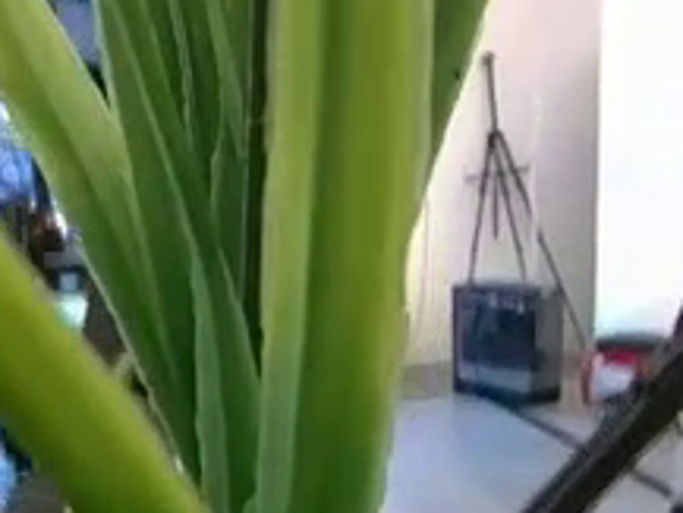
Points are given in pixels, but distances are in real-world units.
**Straight-line distance, the spot at (536, 357) to the spot at (461, 391)? A rough figure will do. Write numbers in words.**
Forty centimetres.

**What's the range from the camera to the spot at (461, 391)? A rough figure will do. Write numbers in words.**
Five hundred twenty centimetres.

**How far off is the spot at (439, 476) from the spot at (640, 26)? A rough figure will do. Write numbers in words.**
Two hundred twenty-six centimetres.

